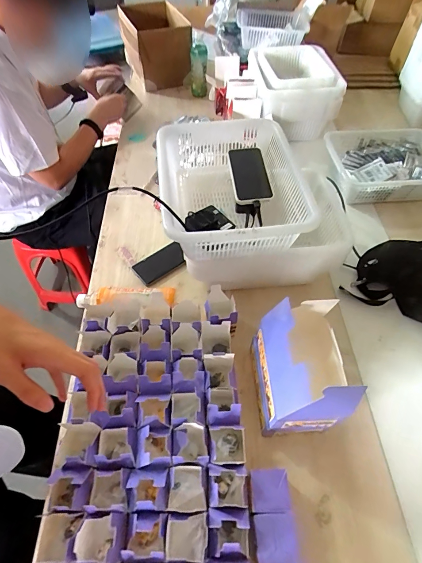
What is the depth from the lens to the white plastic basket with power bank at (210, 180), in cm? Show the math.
Opposite edges: (161, 209), (319, 210)
Actual size across the view ≈ 32.6 cm
Apparent size = √((319 − 161)² + (210 − 209)²) = 158 px
Focal length ≈ 340 px
Depth = focal length × actual size ÷ apparent size = 340 × 32.6 ÷ 158 = 70.2 cm
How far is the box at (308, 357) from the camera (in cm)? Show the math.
Opposite edges: (308, 301), (308, 431)
Actual size across the view ≈ 23.0 cm
Apparent size = 431 − 301 = 130 px
Depth = focal length × actual size ÷ apparent size = 340 × 23.0 ÷ 130 = 60.2 cm
